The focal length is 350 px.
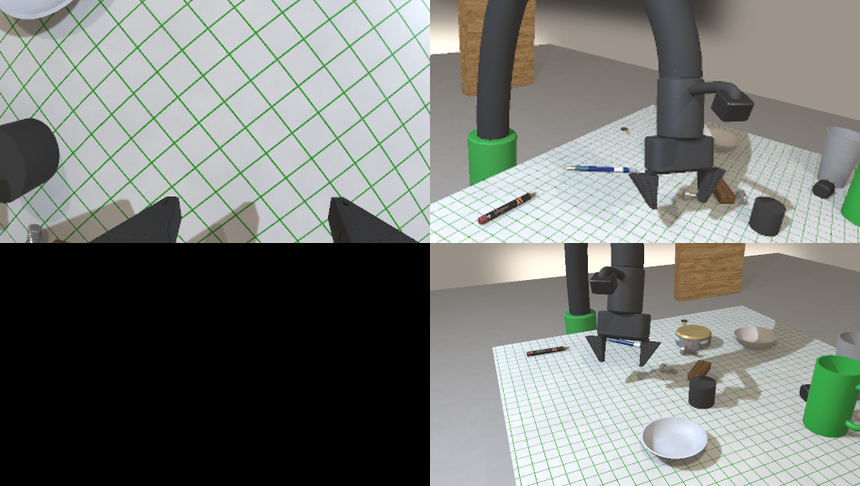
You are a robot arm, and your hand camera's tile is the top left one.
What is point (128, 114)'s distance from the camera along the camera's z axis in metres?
0.21

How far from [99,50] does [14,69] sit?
6.9cm

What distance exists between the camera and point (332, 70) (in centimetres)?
19.7

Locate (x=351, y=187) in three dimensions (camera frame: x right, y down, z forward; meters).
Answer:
(0.086, 0.041, 0.205)

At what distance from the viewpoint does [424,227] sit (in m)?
0.20

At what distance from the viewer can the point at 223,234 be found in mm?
218

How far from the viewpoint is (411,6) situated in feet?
0.61

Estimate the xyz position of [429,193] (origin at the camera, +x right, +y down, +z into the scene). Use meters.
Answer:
(0.143, 0.046, 0.200)

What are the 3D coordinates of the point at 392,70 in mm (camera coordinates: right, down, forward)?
(107, -33, 193)

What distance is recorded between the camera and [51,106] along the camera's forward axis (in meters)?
0.22

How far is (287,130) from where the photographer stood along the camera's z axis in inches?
8.07

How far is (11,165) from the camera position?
18.4cm

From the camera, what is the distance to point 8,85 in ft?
0.73

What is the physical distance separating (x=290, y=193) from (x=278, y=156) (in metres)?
0.03

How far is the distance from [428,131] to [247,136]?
0.384 feet
